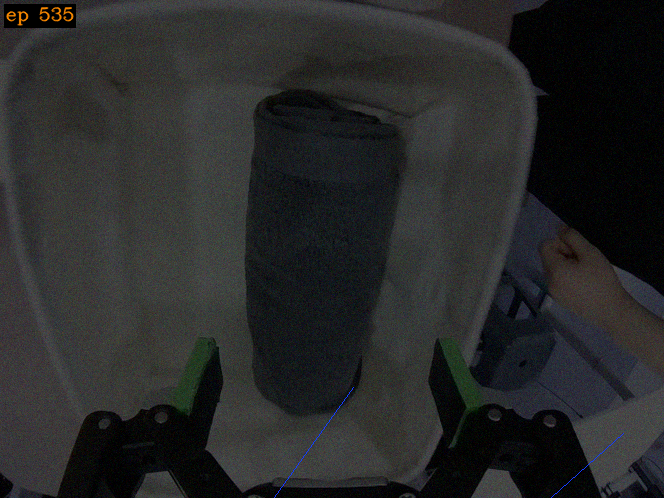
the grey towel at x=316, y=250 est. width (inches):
3.2
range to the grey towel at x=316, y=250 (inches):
7.5
